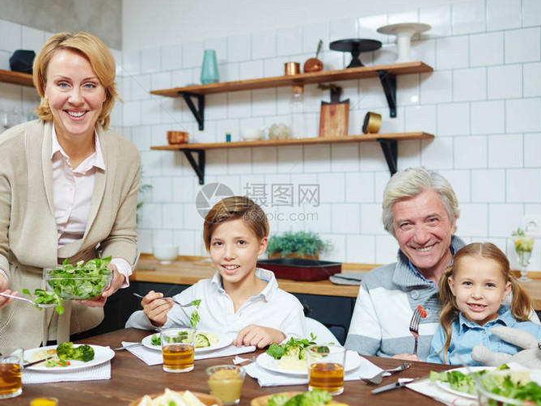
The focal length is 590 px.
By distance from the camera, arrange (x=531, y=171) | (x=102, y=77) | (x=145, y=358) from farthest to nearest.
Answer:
(x=531, y=171) > (x=102, y=77) > (x=145, y=358)

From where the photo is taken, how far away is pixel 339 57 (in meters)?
3.35

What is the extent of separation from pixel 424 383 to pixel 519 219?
6.40 ft

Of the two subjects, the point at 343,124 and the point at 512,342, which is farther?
the point at 343,124

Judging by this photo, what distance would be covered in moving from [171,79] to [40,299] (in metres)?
2.73

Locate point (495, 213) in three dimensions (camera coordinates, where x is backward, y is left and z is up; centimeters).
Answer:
(-300, -114, -6)

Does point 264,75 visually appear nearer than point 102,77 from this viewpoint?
No

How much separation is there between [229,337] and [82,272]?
45cm

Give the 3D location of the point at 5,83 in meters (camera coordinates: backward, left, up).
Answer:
(-3.32, 1.52, 0.68)

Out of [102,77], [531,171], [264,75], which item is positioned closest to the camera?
[102,77]

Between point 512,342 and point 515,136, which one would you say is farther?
point 515,136

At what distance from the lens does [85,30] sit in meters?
3.79

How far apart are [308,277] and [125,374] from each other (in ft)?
5.06

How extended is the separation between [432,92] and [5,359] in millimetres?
2565

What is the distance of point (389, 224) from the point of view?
206cm

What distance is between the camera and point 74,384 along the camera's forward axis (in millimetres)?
1273

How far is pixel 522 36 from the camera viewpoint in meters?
2.92

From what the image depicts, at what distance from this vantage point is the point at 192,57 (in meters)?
3.83

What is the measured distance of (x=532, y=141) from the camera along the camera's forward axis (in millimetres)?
2915

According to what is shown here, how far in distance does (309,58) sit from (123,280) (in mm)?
1994

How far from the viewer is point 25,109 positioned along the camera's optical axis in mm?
3429

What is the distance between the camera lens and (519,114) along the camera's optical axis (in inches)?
116

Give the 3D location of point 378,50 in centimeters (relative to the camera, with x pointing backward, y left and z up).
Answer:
(-325, -60, 84)
